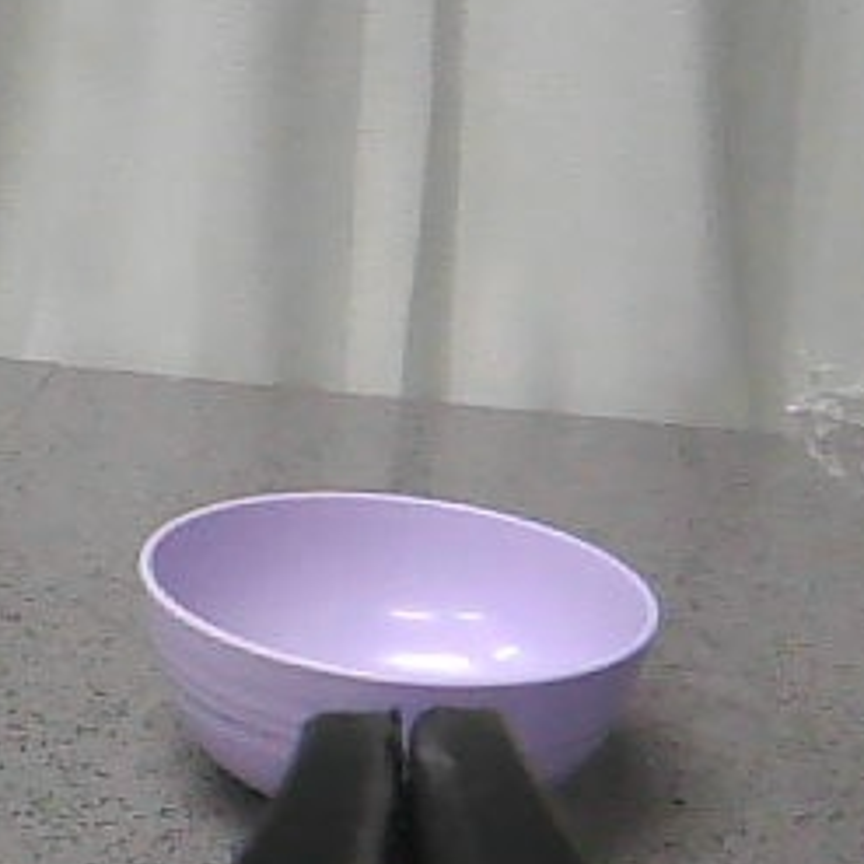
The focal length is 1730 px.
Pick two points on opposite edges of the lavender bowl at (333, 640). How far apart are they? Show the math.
Actual size ≈ 12.5 cm
Edge pixels: (159, 649), (655, 624)
Size in the image = √((655 − 159)² + (649 − 624)²) = 497 px
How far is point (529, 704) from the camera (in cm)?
39.3
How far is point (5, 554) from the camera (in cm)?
59.8
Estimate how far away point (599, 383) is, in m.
0.888
